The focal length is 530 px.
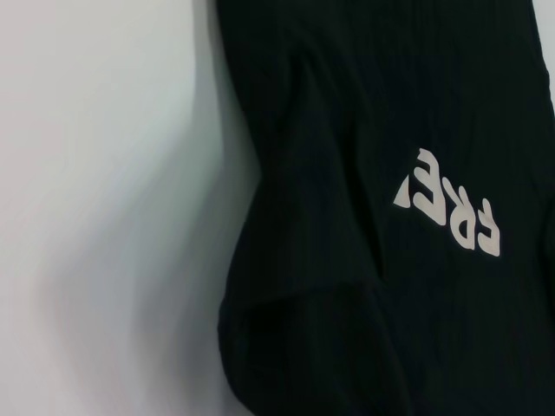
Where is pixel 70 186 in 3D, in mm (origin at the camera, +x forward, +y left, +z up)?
(185, 70, 8)

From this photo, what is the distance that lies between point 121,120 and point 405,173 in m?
0.177

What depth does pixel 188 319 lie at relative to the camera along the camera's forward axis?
20.2 cm

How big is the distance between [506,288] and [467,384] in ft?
0.326

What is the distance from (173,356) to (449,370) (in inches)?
6.78

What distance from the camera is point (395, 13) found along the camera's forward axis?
383 mm

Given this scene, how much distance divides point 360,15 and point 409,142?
8.9 cm

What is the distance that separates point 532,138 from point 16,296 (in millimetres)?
463

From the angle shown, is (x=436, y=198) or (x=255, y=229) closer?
(x=255, y=229)

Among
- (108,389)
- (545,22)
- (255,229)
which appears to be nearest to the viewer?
(108,389)

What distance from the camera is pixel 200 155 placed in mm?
229

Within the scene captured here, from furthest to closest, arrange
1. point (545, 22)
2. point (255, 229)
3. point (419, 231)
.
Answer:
point (545, 22) > point (419, 231) > point (255, 229)

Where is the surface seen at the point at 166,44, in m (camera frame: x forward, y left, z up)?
(0.234, 0.046, 0.073)

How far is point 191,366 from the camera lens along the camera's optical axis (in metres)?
0.197

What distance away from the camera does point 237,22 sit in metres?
0.261

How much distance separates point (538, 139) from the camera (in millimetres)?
497

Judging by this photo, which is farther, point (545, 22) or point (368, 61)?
point (545, 22)

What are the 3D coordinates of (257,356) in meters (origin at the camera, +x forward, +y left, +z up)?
(0.200, 0.005, -0.055)

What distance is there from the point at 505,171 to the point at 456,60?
98mm

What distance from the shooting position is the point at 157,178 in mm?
210

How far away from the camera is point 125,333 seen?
0.183 metres

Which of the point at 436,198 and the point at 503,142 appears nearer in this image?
the point at 436,198

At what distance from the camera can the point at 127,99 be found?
212 millimetres
